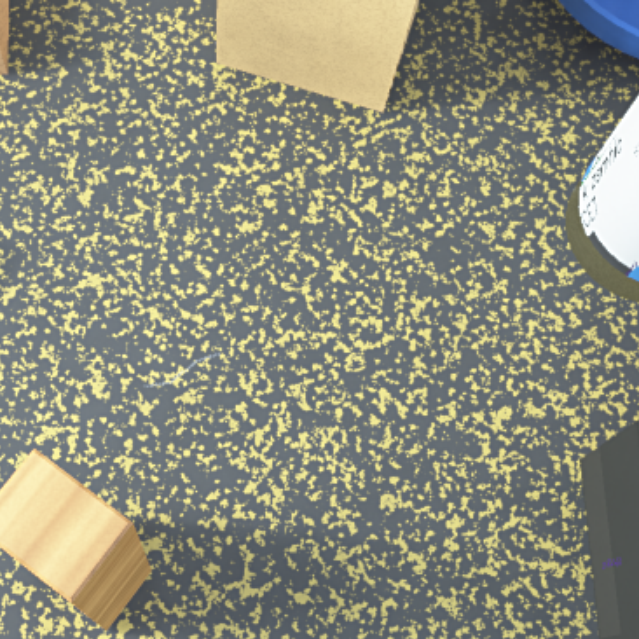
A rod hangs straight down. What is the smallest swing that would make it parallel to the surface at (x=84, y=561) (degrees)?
89°
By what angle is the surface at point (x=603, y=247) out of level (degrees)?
90°
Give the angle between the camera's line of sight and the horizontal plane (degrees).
70°
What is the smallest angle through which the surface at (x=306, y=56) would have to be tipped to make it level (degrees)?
90°
